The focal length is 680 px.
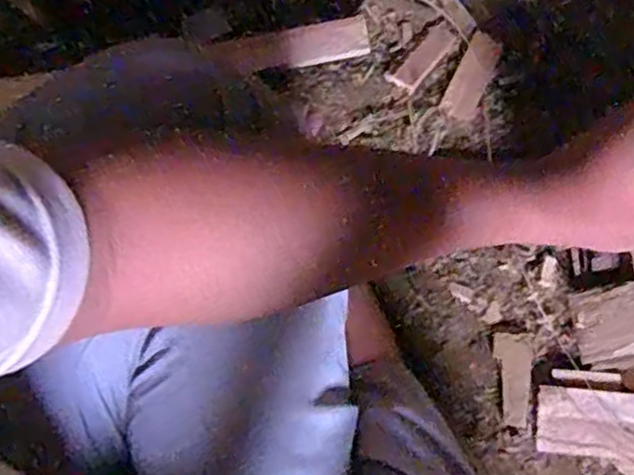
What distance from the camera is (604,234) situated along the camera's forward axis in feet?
1.20

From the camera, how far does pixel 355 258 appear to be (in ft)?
1.27

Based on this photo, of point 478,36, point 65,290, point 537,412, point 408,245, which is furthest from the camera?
point 478,36

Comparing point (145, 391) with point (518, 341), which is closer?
point (145, 391)

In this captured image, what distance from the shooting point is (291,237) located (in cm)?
37.7

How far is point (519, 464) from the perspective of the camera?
0.55 metres

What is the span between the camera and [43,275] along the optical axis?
30.0cm

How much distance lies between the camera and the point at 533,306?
22.88 inches

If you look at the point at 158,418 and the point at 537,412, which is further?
the point at 537,412

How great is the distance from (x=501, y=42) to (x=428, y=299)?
0.884ft

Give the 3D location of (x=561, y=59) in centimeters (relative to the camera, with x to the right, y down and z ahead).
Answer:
(24.8, -18.0, 64.7)

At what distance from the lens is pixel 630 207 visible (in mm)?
350

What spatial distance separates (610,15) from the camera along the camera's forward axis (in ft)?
2.11

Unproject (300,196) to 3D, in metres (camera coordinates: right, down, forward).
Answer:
(-0.006, -0.023, 0.377)

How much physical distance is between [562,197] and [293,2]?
434mm

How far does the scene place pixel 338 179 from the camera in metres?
0.39

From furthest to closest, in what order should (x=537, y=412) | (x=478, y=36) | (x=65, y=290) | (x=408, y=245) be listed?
1. (x=478, y=36)
2. (x=537, y=412)
3. (x=408, y=245)
4. (x=65, y=290)

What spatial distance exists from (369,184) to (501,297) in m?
0.26

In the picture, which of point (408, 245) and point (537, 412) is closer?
point (408, 245)

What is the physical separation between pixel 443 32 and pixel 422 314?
28.3 centimetres

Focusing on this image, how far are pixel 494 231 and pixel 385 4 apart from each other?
0.39 m

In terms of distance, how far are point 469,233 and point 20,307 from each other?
0.732ft

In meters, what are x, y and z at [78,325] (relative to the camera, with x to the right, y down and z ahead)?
(-0.113, 0.043, 0.365)
